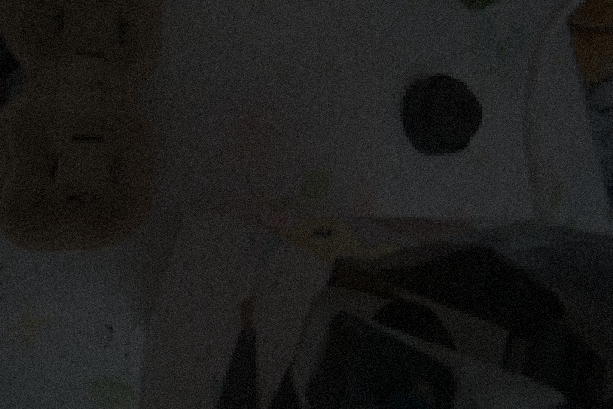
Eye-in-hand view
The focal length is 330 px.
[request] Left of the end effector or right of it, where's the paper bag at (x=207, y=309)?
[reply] left
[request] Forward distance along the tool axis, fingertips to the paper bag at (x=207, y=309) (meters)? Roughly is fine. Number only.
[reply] 0.04
